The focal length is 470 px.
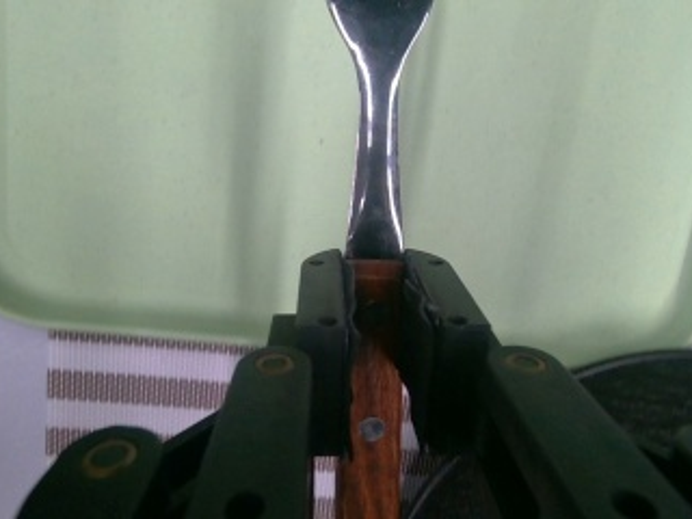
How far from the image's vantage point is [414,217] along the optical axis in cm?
16.8

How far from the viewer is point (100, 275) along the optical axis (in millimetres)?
159

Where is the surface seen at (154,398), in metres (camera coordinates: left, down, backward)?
(0.071, 0.051, -0.171)

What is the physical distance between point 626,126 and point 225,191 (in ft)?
0.47

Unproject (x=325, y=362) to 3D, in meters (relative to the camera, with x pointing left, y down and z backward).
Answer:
(0.003, 0.016, -0.073)

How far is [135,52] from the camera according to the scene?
0.481 ft

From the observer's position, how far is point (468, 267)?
0.572ft

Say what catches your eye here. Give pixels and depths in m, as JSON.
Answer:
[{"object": "tray", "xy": [89, 163], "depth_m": 0.151}, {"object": "wooden handle", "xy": [373, 357], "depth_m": 0.092}]

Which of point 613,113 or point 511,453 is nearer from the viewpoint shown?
point 511,453

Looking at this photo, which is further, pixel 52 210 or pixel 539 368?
pixel 52 210

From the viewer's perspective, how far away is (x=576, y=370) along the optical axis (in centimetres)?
16.5

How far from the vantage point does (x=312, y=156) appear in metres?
0.16

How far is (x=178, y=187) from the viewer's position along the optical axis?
0.16m

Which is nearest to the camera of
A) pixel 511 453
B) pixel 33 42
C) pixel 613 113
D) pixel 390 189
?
pixel 511 453

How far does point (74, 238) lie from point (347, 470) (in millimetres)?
122

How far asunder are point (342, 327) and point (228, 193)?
100 mm

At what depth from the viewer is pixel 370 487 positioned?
9.1 cm

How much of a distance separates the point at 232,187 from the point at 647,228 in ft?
0.51
